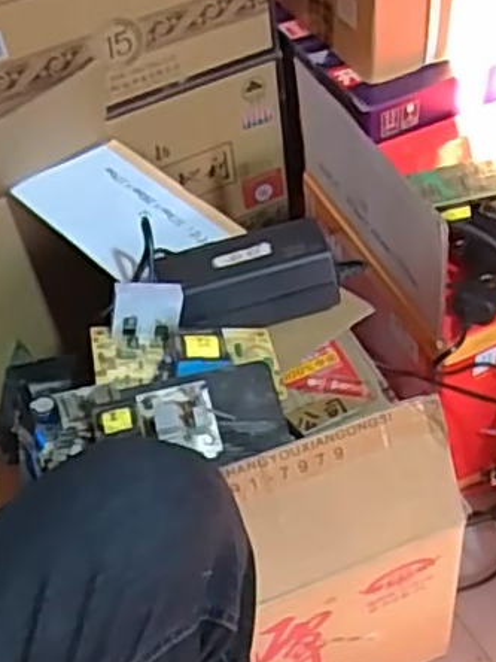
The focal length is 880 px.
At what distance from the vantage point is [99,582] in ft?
1.488

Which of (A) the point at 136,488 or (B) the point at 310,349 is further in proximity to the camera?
(B) the point at 310,349

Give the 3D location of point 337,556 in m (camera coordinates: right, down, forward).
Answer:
(0.065, 0.164, 0.624)

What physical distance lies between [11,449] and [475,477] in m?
0.544

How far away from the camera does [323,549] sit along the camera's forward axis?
620mm

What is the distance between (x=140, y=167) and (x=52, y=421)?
47.5 centimetres

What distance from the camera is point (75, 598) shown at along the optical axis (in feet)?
1.474

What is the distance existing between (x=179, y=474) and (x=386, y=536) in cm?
20.2

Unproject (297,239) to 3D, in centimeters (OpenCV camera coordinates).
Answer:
(4.3, -7.7, 75.2)

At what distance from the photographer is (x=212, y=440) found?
619 millimetres

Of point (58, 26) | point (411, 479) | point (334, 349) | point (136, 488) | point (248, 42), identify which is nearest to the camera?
point (136, 488)

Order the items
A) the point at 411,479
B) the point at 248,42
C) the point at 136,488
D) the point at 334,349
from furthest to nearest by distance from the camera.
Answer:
1. the point at 248,42
2. the point at 334,349
3. the point at 411,479
4. the point at 136,488

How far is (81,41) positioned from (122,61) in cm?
5.4

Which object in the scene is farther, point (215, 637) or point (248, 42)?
point (248, 42)

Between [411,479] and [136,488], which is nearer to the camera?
[136,488]

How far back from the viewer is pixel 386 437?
1.981 ft

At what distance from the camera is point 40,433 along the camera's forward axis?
616 mm

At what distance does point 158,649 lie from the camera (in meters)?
0.468

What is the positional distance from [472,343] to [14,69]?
21.43 inches

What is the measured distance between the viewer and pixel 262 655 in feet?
2.225

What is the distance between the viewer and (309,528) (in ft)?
2.010

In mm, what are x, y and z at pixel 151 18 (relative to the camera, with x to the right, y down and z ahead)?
(-103, -334, 960)

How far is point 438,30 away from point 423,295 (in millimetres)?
344
